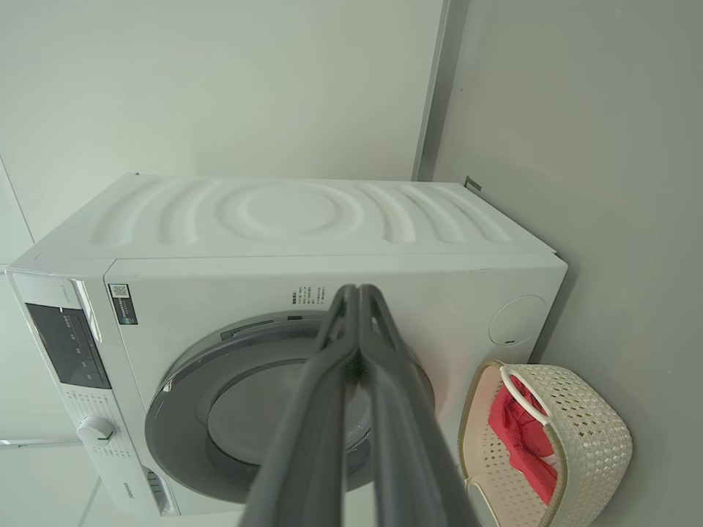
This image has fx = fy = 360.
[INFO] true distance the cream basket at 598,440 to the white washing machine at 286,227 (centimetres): 53.5
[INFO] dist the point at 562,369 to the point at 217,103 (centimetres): 89.8
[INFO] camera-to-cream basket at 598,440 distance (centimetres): 42.3
